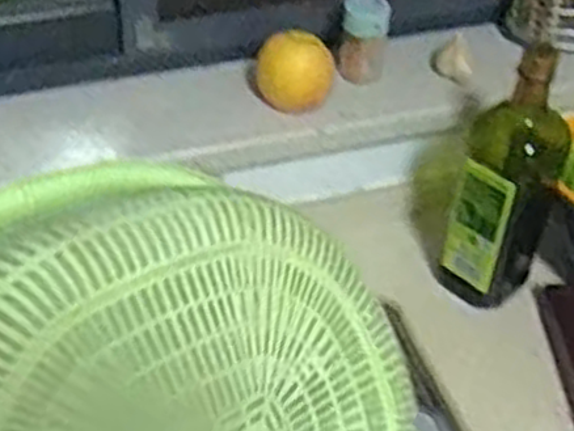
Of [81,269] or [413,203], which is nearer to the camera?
[81,269]

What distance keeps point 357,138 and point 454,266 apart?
6.22 inches

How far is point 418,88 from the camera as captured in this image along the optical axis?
3.075 ft

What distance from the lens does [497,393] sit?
2.807 feet

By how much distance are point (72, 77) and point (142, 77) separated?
0.222ft

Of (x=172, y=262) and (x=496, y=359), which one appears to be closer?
(x=172, y=262)

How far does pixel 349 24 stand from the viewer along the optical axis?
0.89 m

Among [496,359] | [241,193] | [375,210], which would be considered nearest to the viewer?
[241,193]

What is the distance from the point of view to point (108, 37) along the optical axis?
896 millimetres

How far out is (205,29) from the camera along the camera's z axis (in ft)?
3.04

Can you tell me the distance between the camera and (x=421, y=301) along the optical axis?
0.93 metres

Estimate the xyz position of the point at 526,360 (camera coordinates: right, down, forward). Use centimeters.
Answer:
(22.7, 13.8, 87.5)

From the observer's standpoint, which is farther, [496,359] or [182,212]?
[496,359]

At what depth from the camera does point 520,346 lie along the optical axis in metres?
0.89

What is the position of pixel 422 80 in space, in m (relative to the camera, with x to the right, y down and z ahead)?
(0.139, -0.138, 0.942)

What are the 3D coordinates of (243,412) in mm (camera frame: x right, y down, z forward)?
(-19, 86, 404)

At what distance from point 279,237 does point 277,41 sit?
18.39 inches

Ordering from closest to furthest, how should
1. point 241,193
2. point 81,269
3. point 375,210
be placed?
point 81,269
point 241,193
point 375,210

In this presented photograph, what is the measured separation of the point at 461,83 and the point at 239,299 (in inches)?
22.97

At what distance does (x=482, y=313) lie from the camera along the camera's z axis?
0.92 metres

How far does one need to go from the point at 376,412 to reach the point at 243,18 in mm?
591

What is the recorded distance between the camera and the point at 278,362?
0.42m

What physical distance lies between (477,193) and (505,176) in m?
0.04
